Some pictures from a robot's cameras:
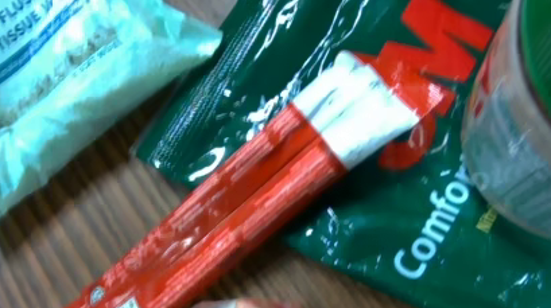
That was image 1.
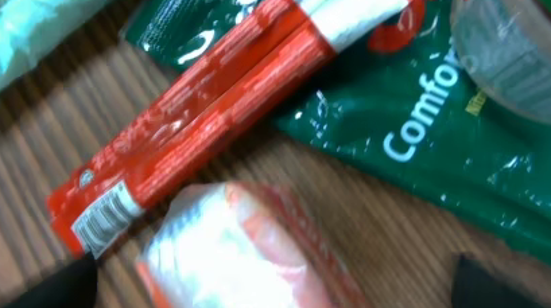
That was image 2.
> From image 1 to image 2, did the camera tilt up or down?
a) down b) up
a
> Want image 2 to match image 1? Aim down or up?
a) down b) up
b
